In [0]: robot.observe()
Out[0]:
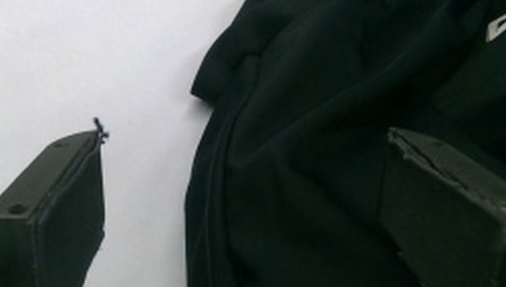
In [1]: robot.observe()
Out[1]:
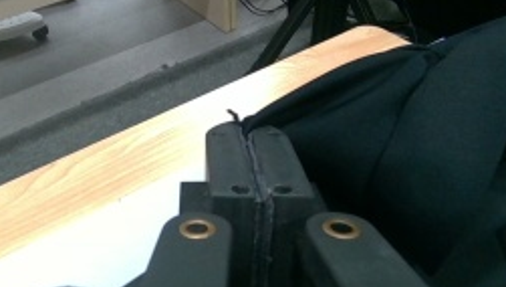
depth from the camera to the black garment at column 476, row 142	0.126 meters
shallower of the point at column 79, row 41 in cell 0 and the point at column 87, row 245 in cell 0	the point at column 87, row 245 in cell 0
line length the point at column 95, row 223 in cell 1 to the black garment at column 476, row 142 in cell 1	0.280 meters
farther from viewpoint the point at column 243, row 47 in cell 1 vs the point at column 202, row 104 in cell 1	the point at column 243, row 47 in cell 1
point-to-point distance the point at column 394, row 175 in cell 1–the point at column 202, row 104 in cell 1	0.341 meters
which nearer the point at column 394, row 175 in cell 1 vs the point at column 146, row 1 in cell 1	the point at column 394, row 175 in cell 1
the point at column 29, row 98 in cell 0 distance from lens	0.206 meters
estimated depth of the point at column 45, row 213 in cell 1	0.358 meters
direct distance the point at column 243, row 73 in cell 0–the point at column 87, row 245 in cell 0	0.118 meters
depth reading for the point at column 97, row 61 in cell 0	0.224 meters
